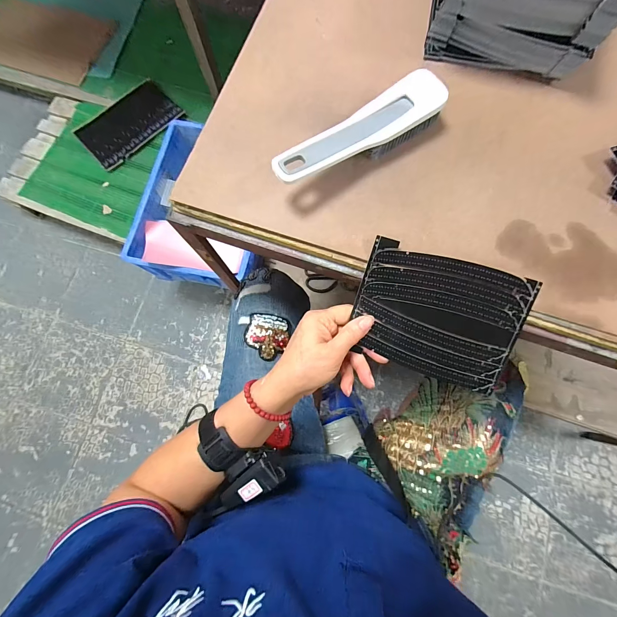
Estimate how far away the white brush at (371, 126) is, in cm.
29.6
